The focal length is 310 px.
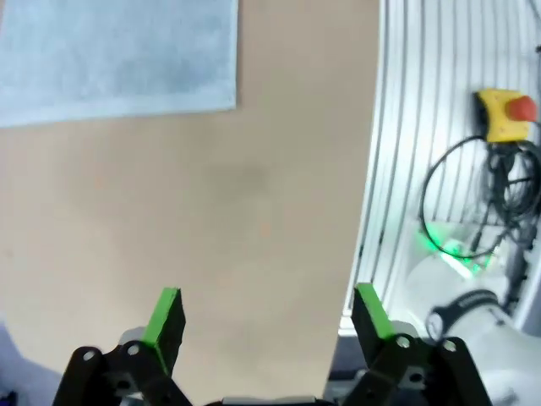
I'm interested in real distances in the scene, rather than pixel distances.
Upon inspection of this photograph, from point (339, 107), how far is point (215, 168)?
0.136 metres

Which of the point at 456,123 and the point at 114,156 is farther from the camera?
the point at 456,123

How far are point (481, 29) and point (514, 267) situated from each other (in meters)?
0.450

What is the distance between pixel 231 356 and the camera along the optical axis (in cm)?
38.0

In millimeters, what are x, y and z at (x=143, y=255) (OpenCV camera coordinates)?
(-147, 55, 334)

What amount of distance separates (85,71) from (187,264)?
0.247 metres

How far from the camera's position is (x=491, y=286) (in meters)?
0.378

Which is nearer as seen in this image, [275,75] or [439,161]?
[275,75]

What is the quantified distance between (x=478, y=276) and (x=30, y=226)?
65.2 centimetres

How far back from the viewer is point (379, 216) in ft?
1.499

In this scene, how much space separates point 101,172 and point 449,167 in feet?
1.603

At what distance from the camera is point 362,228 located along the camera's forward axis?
18.35 inches

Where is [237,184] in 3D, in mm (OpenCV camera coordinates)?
(-33, -23, 306)

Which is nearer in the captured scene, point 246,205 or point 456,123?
point 246,205

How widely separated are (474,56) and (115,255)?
59.5 cm

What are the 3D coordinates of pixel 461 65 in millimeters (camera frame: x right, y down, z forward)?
(300, -222, 376)

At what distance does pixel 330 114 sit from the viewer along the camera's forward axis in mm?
282

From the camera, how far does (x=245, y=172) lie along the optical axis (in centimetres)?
30.2

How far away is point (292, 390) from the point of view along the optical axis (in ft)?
1.316

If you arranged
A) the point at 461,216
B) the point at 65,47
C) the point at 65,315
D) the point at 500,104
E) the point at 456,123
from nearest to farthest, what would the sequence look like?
the point at 65,47, the point at 500,104, the point at 65,315, the point at 456,123, the point at 461,216

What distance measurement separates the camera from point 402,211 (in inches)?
17.79

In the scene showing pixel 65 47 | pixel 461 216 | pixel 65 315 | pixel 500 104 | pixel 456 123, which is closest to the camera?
pixel 65 47

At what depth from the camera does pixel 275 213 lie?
0.314 meters
